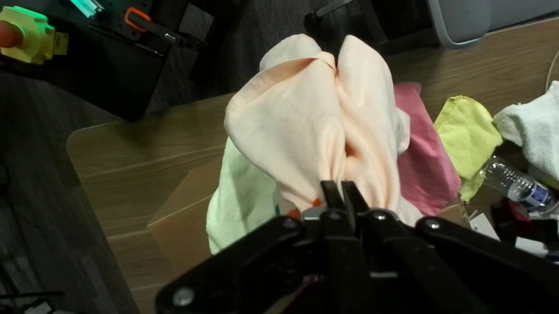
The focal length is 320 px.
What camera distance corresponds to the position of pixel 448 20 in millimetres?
339

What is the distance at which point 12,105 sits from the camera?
4.689 ft

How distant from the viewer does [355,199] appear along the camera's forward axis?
0.146 m

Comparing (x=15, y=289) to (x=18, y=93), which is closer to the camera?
(x=18, y=93)

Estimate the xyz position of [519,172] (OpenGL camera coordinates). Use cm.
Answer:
(52.7, -3.0, -70.8)

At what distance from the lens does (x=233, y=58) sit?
53.24 inches

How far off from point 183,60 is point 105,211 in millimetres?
790

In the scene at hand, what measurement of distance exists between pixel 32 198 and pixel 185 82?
0.978 meters

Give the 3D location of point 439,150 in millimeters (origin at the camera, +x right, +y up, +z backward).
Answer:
(212, 11, -429)

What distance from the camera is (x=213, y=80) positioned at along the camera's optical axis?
4.526ft

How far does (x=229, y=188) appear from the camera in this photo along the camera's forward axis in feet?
1.503

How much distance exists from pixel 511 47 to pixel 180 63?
3.784 ft

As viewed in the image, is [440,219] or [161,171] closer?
[440,219]

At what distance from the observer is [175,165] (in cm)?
74.6

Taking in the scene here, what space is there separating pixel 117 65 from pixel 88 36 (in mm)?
65

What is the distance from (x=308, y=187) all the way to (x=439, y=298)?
10.0 centimetres

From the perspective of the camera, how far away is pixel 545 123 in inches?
25.49

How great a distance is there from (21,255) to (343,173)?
6.862 ft

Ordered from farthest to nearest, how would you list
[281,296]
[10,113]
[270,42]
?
[10,113], [270,42], [281,296]

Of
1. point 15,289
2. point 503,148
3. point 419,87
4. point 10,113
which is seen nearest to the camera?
point 419,87

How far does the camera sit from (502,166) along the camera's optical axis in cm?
69.7

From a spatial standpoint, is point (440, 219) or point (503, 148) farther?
point (503, 148)

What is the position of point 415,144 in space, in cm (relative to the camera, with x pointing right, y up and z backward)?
(17.9, 1.9, -42.7)
